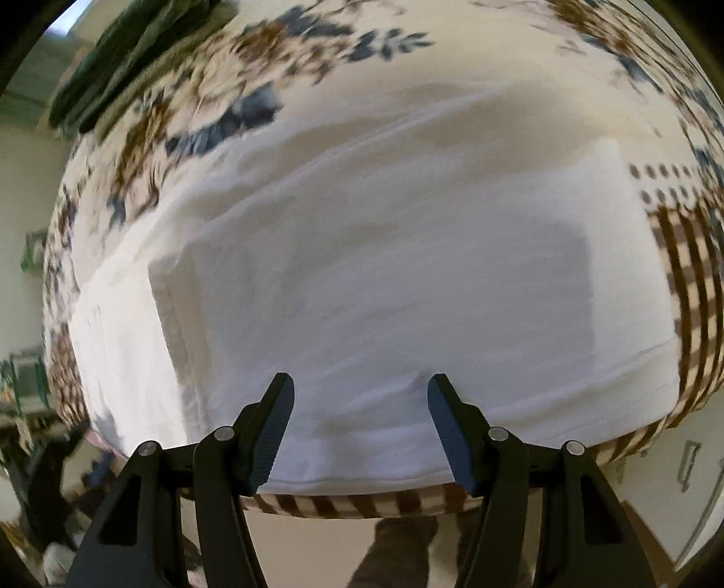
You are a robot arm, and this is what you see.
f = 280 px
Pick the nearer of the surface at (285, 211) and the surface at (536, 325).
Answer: surface at (536, 325)
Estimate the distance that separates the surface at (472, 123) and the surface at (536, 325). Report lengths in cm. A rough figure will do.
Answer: 12
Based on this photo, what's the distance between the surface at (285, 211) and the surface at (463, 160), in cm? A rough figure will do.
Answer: 11
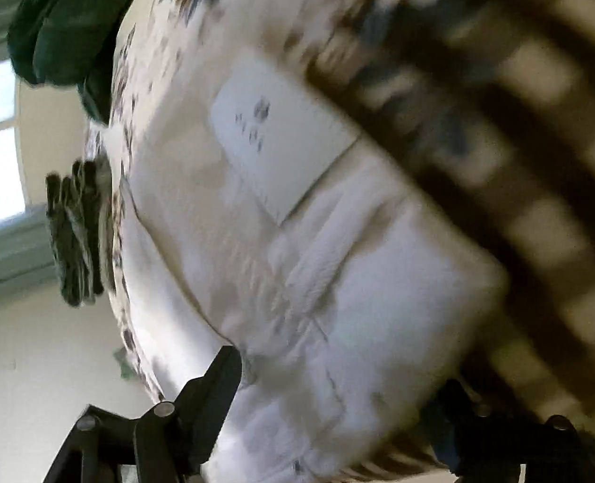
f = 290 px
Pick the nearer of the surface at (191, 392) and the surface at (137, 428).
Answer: surface at (137, 428)
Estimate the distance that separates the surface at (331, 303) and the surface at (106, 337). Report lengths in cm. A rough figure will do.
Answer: 262
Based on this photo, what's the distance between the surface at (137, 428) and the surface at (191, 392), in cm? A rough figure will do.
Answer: 2
